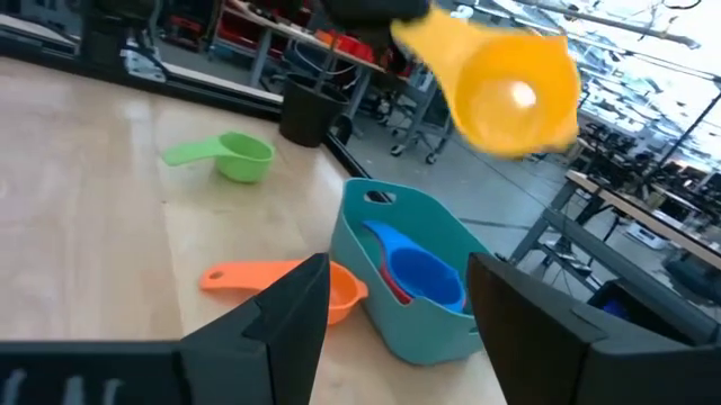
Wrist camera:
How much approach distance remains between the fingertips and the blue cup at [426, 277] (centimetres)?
23.3 cm
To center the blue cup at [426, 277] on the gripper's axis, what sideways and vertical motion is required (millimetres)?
56 mm to the right / 148 mm down
